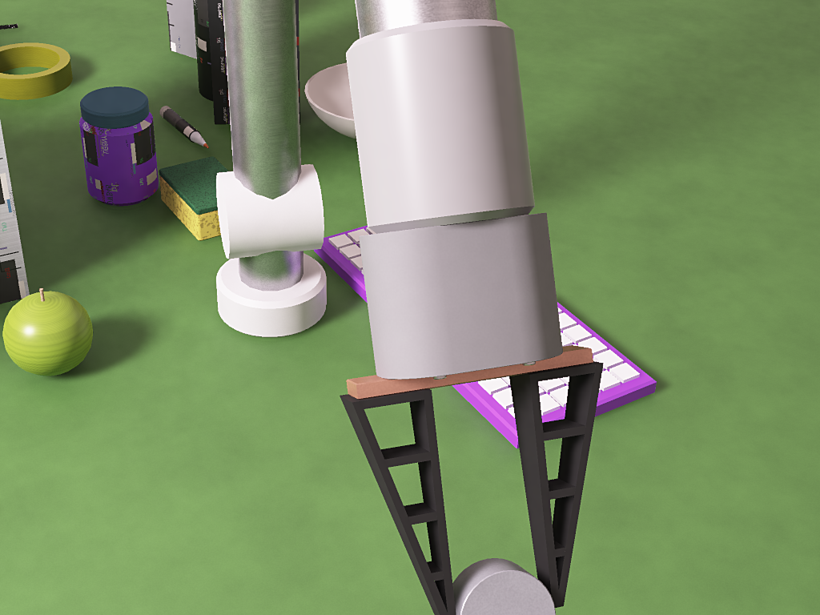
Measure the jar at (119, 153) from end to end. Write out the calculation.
Actual size ~ 10.8 cm
Edge pixels: (112, 86), (125, 205)
Size in the image = sqrt((125 - 112)**2 + (205 - 86)**2) = 120 px
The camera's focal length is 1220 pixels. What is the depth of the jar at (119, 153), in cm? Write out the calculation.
Depth = focal length * actual size / size in the image = 1220 * 10.8 / 120 = 109.8 cm
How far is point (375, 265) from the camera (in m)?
0.438
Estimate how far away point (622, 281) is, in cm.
105.3
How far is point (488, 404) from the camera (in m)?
0.886
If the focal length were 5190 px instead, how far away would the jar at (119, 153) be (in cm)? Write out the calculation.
Depth = focal length * actual size / size in the image = 5190 * 10.8 / 120 = 467.1 cm
